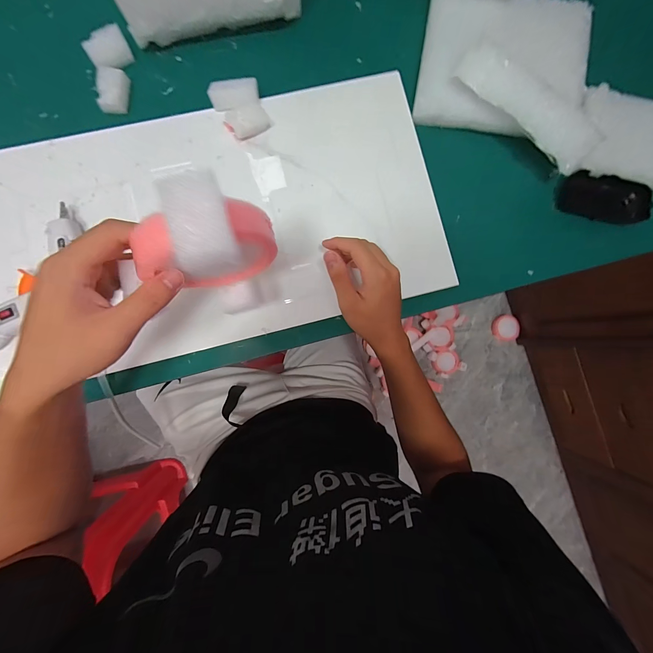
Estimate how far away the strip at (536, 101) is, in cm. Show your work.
Edges: (469, 50), (585, 157)
Physical span ≈ 19.1 cm
Span in pixels = √((585 − 469)² + (157 − 50)²) = 158 px
Focal length ≈ 300 px
Depth = focal length × physical span / span in pixels = 300 × 19.1 / 158 = 36.3 cm
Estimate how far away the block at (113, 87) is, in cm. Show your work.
Edges: (113, 67), (113, 114)
Physical span ≈ 5.9 cm
Span in pixels = 114 − 67 = 47 px
Depth = focal length × physical span / span in pixels = 300 × 5.9 / 47 = 37.7 cm
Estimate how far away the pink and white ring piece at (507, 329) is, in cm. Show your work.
Edges: (491, 328), (520, 328)
Physical span ≈ 11.7 cm
Span in pixels = 520 − 491 = 29 px
Depth = focal length × physical span / span in pixels = 300 × 11.7 / 29 = 121.0 cm
